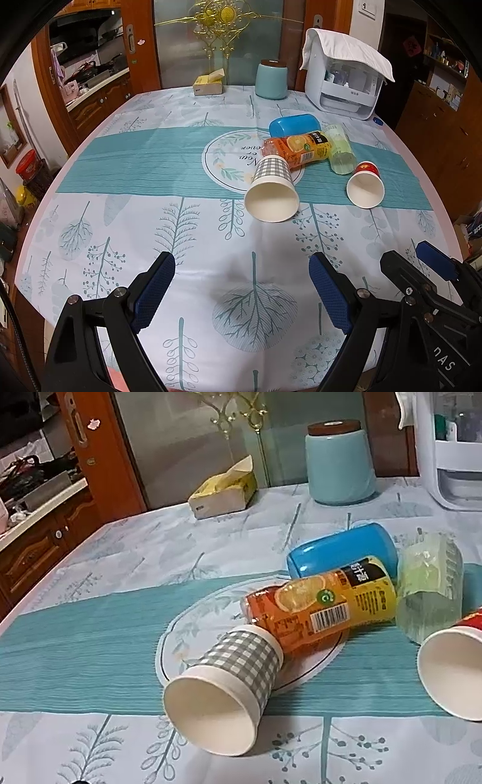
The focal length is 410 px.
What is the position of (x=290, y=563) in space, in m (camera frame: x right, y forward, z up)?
(0.050, 0.413, 0.026)

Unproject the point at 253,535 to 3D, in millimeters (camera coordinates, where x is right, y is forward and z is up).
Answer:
(17, 615, 80)

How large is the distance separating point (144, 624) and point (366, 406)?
603 millimetres

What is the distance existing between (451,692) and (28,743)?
1.321 ft

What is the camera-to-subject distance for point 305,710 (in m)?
0.294

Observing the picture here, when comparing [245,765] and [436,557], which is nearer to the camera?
[245,765]

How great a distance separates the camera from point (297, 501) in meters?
0.705

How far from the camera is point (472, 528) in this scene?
49.1 cm

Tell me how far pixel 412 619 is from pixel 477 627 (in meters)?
0.077

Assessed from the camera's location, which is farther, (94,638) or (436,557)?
(94,638)

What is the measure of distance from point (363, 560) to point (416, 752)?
0.571ft

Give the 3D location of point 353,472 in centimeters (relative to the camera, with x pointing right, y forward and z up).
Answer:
(16.8, 61.5, 19.2)

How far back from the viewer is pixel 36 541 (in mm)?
1608

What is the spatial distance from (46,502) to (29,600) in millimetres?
1212

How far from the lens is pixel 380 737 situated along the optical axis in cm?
25.2

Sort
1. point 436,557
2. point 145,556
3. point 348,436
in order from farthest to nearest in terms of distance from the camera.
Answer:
1. point 145,556
2. point 348,436
3. point 436,557

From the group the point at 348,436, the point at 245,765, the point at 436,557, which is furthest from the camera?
the point at 348,436

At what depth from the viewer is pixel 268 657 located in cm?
29.6

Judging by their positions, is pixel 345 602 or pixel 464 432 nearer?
pixel 345 602

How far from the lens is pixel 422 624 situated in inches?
12.12

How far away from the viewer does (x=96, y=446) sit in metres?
0.900

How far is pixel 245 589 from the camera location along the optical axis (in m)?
0.481

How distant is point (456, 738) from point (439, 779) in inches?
1.45
